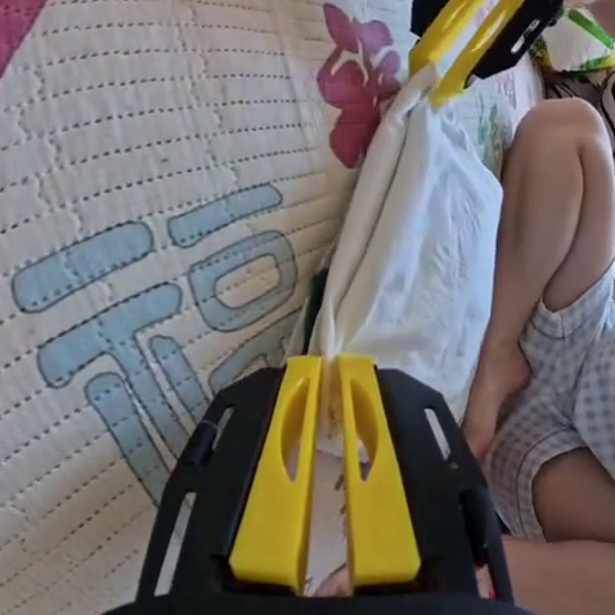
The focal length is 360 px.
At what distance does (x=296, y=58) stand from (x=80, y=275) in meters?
0.171

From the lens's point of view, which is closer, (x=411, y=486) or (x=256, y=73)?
(x=411, y=486)

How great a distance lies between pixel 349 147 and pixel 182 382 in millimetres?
177

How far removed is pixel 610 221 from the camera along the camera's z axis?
1.228ft

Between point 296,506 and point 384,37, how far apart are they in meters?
0.323

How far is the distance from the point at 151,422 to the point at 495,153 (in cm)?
49.3

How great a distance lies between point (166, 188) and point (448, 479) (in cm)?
15.1

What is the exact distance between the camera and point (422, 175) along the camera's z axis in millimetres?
220

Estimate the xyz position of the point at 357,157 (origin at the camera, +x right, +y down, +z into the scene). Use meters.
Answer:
(0.032, -0.101, 0.233)

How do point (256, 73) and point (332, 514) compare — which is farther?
point (332, 514)

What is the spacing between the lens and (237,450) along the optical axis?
0.083 meters

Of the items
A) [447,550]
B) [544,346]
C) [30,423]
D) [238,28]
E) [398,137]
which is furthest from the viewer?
[544,346]

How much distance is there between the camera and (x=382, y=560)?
56 mm

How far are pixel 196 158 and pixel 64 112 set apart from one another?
6.2 centimetres

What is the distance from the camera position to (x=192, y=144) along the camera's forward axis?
15.4cm

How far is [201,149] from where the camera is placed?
6.20 inches

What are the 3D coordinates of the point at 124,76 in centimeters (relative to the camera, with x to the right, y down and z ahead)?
(-7.9, -10.0, 12.8)

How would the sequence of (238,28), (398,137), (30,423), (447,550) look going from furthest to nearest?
(398,137) → (238,28) → (30,423) → (447,550)

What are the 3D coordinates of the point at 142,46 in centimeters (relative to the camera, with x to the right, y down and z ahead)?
(-7.5, -11.8, 13.1)

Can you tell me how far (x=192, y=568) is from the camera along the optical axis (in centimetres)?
5.6

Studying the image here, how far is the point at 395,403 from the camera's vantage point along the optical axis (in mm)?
96

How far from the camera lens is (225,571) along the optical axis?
58mm
